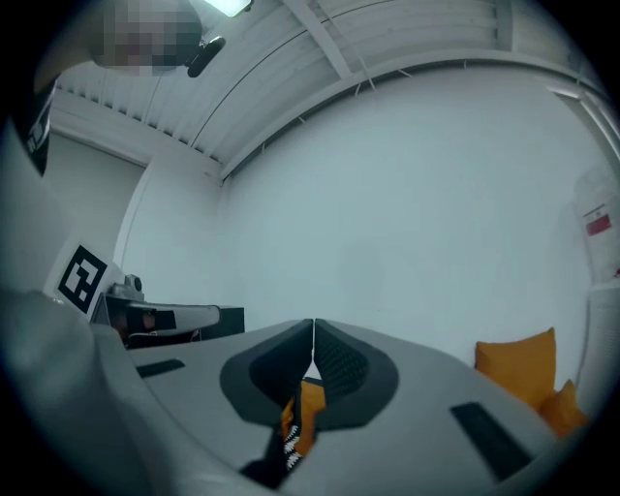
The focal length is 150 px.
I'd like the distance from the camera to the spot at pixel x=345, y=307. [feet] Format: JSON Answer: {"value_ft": 2.1}
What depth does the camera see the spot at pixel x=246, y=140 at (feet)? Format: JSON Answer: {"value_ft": 4.8}
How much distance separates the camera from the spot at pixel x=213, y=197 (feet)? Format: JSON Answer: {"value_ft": 5.3}
